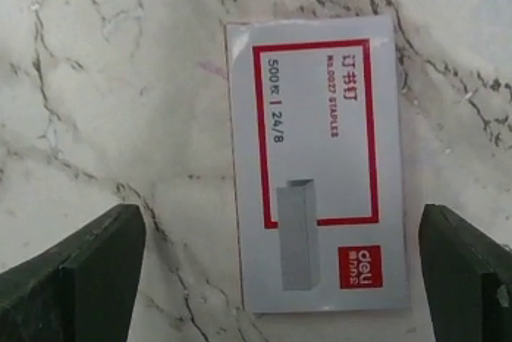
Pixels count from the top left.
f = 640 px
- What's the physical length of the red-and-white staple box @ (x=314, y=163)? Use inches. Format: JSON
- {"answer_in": 2.7}
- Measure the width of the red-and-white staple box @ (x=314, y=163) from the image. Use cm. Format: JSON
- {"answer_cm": 4.0}
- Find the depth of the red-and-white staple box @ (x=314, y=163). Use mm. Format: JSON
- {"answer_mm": 151}
